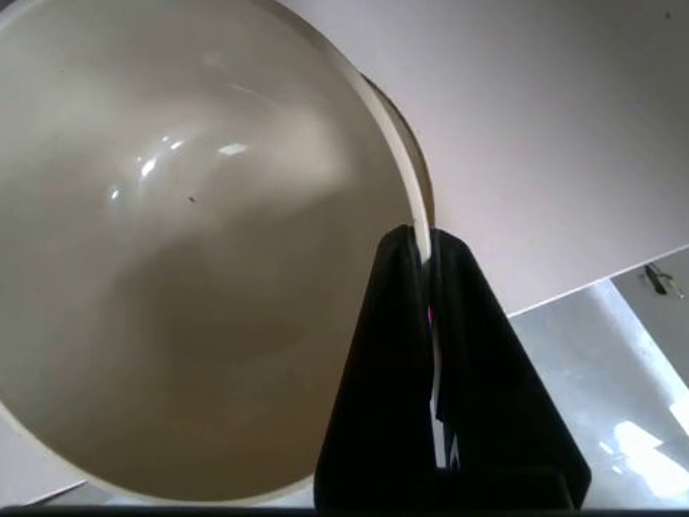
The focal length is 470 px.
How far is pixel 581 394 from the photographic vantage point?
58.4 cm

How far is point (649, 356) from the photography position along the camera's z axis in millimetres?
569

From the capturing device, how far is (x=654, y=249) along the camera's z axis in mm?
198

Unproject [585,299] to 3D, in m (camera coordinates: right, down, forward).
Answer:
(0.316, 0.053, 0.598)

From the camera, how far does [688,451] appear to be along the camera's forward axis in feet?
1.805

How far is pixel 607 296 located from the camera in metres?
0.592

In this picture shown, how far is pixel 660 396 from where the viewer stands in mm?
563

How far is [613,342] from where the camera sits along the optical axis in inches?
22.86

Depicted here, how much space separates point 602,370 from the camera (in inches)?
22.87

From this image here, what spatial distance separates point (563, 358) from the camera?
23.37 inches
